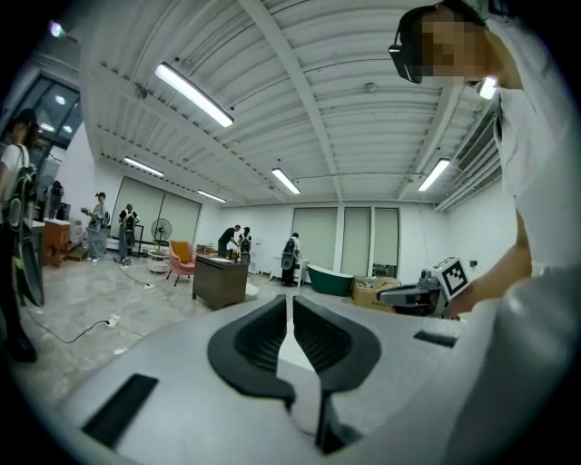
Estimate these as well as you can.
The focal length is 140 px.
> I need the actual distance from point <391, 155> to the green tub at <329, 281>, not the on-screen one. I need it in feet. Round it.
Approximately 11ft
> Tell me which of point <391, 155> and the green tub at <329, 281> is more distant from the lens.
The green tub at <329, 281>
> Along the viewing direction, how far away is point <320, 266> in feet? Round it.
Approximately 14ft
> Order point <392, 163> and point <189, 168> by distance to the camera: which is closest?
Point <392, 163>
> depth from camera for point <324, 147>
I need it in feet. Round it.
Approximately 7ft
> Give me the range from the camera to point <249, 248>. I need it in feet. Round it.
Approximately 15ft
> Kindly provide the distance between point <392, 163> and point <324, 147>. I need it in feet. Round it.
Approximately 5ft
